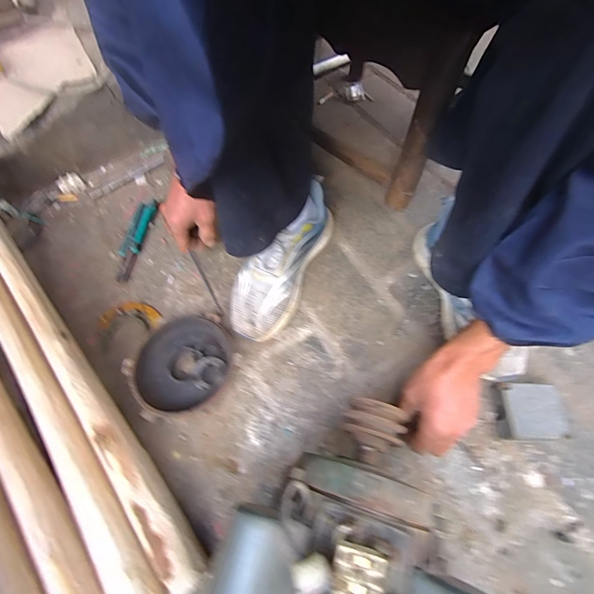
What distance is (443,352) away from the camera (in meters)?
0.379

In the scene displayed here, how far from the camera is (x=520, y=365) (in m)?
0.439

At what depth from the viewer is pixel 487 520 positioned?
1.304ft

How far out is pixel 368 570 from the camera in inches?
9.02

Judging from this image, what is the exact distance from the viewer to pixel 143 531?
363 mm

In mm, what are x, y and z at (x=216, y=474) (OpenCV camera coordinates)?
(-108, 239, 432)

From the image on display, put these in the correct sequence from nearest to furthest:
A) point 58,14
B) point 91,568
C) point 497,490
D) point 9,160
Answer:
point 91,568
point 497,490
point 9,160
point 58,14

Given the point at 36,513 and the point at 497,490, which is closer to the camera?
the point at 36,513

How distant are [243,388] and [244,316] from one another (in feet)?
0.356

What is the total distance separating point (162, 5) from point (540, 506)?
2.045 ft

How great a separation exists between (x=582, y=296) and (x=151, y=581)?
1.720ft

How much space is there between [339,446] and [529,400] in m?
0.258

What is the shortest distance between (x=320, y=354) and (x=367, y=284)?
0.497 feet

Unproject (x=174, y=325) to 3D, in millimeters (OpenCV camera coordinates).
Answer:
(-198, 46, 517)

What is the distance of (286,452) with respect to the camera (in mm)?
441

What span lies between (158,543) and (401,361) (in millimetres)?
385

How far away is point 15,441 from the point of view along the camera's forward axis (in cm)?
40.5

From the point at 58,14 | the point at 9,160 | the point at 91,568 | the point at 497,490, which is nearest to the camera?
the point at 91,568

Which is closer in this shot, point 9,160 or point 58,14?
point 9,160

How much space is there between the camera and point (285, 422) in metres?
0.460

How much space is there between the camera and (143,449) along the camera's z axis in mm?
414

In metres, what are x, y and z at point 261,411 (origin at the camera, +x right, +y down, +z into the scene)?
(-0.051, 0.168, 0.467)

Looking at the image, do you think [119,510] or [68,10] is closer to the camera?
[119,510]
